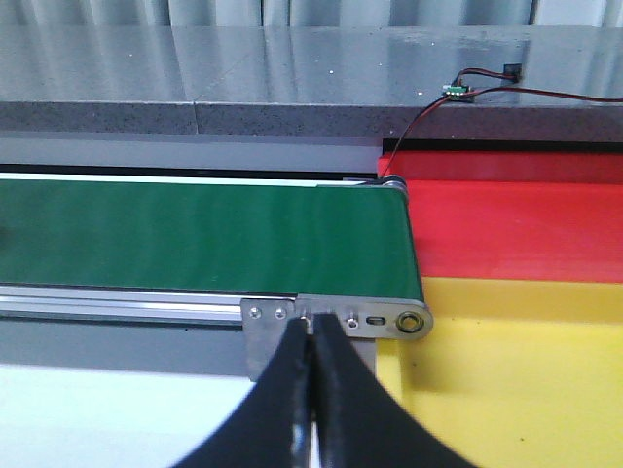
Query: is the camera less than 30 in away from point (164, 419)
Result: Yep.
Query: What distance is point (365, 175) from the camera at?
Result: 23.5 in.
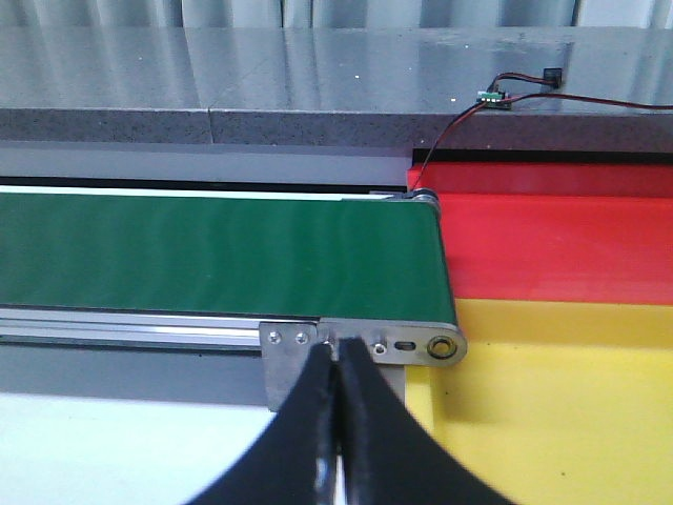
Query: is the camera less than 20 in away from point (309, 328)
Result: Yep.
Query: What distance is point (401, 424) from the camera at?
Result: 3.1 in.
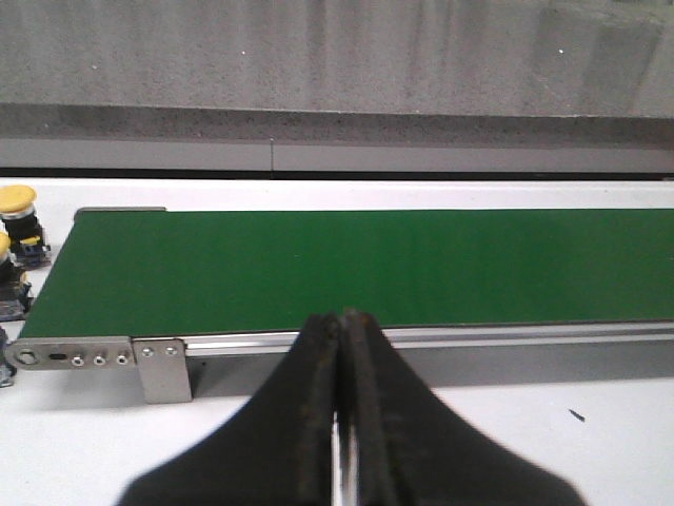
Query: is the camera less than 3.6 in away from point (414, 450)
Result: Yep.
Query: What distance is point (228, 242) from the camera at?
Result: 17.4 in.
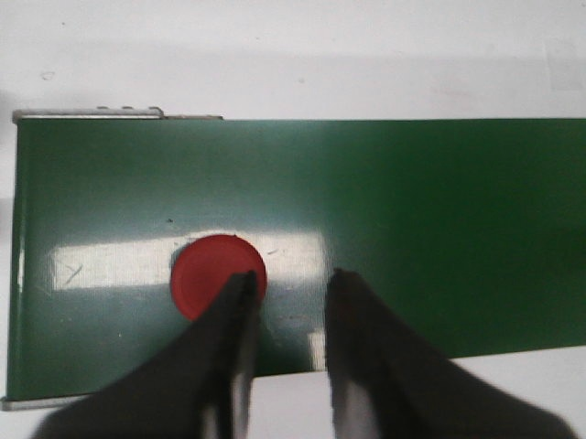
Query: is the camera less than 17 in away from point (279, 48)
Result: Yep.
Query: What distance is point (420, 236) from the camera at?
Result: 10.6 in.
